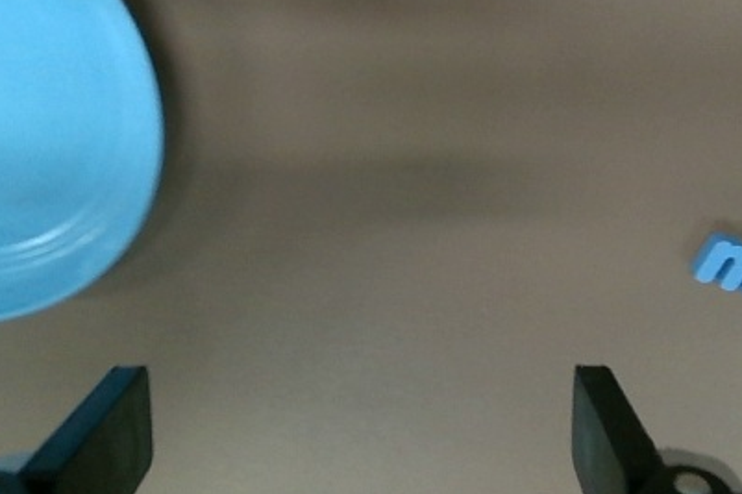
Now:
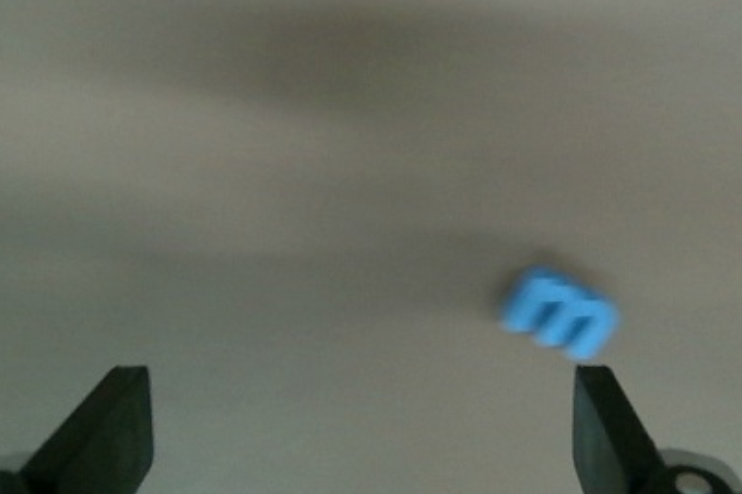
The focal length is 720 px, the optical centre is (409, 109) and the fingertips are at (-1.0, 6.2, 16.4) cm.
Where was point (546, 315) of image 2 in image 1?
[727, 268]
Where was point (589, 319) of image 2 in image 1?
out of view
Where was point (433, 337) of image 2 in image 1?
[642, 290]
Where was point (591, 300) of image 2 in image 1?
out of view
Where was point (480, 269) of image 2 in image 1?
[669, 233]
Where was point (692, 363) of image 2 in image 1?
out of view
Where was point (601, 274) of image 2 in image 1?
out of view
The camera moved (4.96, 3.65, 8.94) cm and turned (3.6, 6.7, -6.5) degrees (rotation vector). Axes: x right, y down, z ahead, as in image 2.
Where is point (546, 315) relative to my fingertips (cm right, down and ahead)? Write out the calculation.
Match in image 1: (727, 268)
Lens distortion: small
Without the rotation = (727, 268) rotated by (-3.6, -6.7, 6.5) degrees = (614, 338)
Shift in x = 614 - 546 = 68 px
Pixels from centre = 614 - 409 = 205 px
Depth = (focal length · move right - pixels from centre · move ahead) / shift = (720 · 4.96 - 205 · 8.94) / 68 = (3571.2 - 1832.7) / 68 = 1738.5 / 68 = 25.6 cm
Right of the camera = (x - centre x) · depth / focal length = (546 - 409) · 25.6 / 720 = 4.9 cm
Down from the camera = (y - centre y) · depth / focal length = (315 - 109) · 25.6 / 720 = 7.3 cm
Offset = (right, down, depth) - fingertips = (4.9, 7.3, 25.6) - (-1.0, 6.2, 16.4) = (5.9, 1.1, 9.2) cm
Between the fingers? no
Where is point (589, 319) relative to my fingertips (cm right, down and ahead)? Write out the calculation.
Match in image 1: out of view, so can't triangulate
Depth ≈ 25.0 cm
Right of the camera = (x - centre x) · depth / focal length = (589 - 409) · 25.0 / 720 = 6.2 cm
Down from the camera = (y - centre y) · depth / focal length = (319 - 109) · 25.0 / 720 = 7.3 cm
Offset = (right, down, depth) - fingertips = (6.2, 7.3, 25.0) - (-1.0, 6.2, 16.4) = (7.2, 1.1, 8.6) cm
Between the fingers? no
